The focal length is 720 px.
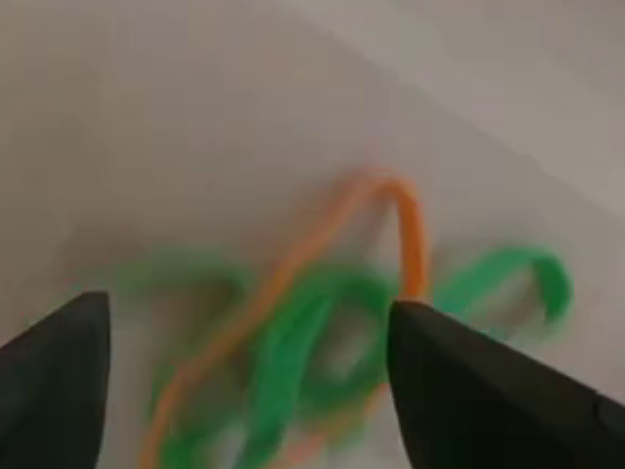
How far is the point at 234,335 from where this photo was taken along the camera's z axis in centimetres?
12.6

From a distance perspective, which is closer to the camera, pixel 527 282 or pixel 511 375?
pixel 511 375

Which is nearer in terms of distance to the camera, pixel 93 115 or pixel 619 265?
pixel 93 115

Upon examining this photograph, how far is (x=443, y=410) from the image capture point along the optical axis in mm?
95

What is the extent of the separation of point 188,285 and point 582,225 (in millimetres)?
85

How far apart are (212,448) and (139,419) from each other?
15 millimetres

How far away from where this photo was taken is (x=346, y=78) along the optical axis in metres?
0.133

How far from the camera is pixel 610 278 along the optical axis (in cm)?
16.6

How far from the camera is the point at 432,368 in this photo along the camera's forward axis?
0.097 meters

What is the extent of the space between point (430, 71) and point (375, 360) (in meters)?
0.056

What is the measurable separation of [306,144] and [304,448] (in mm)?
58

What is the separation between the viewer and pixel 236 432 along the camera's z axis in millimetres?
137

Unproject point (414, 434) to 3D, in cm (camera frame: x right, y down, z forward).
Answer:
(1.4, 2.8, 10.4)

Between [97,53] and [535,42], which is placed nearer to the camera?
[97,53]

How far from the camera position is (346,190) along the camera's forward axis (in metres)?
0.137

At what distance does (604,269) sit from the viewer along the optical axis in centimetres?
16.5

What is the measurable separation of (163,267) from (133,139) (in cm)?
2.3

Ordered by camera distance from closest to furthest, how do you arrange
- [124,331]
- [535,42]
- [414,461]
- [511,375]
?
1. [511,375]
2. [414,461]
3. [124,331]
4. [535,42]

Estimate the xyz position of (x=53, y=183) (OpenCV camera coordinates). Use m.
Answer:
(-0.044, -0.008, 0.116)

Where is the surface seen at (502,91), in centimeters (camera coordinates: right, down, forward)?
(3.6, -2.8, 14.7)

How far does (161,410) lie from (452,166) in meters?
0.072

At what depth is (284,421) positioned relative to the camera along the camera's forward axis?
0.133 m

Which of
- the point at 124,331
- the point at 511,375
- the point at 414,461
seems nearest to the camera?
the point at 511,375
